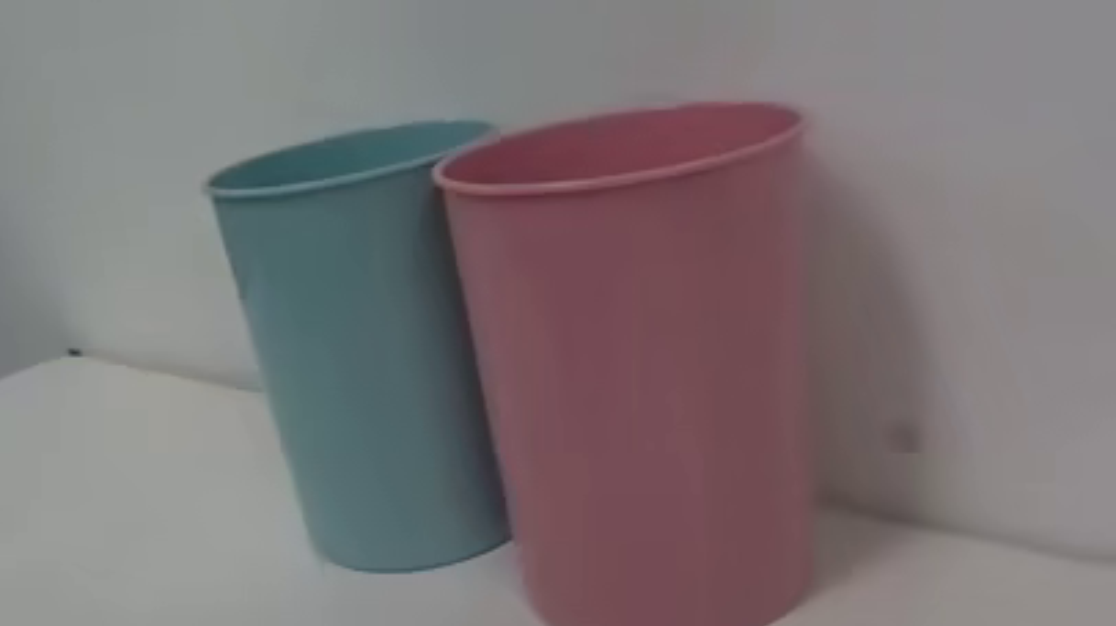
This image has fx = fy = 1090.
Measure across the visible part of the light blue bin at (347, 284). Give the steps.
True span: about 26.5 cm
Opposite edges: (346, 134), (367, 570)
Apparent span = sqrt((367 - 346)^2 + (570 - 134)^2) = 437 px
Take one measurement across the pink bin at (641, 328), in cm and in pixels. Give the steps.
True span: about 14.1 cm
Opposite edges: (481, 381), (803, 373)
Apparent span = sqrt((803 - 481)^2 + (381 - 373)^2) = 322 px
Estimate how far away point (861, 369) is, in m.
0.54
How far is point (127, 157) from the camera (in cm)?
90.0
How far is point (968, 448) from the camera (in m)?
0.52
